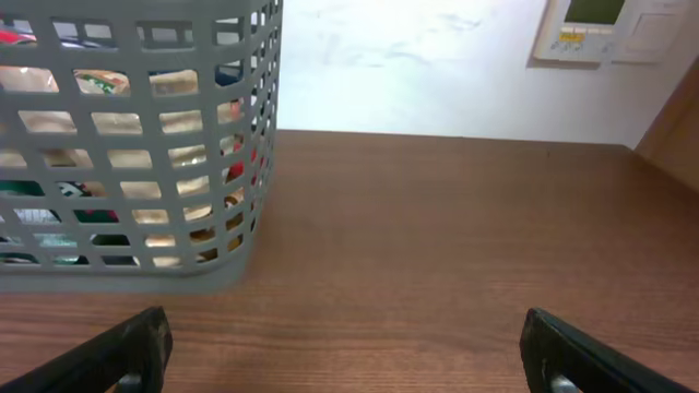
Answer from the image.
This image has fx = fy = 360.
Q: Calculate the gripper-frame translation, excluding approach, that aligns the gripper with the container near (130,142). Measure in meters. Answer in a sentence.
A: The horizontal and vertical correction to target the container near (130,142) is 0.120 metres to the left and 0.017 metres up.
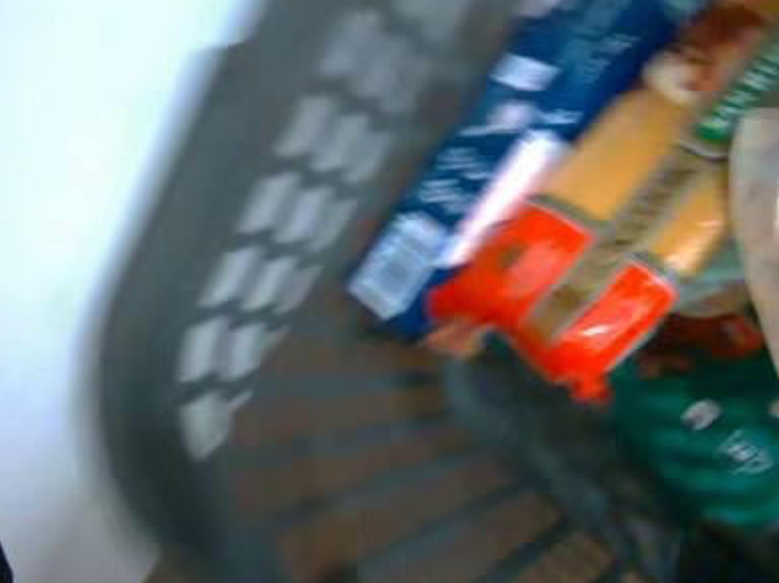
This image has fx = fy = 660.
Q: Calculate the gripper-frame translation, excluding approach, that aligns the gripper with the blue packet near (519,126). Measure in meters. Answer in a sentence.
A: The horizontal and vertical correction to target the blue packet near (519,126) is 0.076 metres to the right and 0.021 metres up.
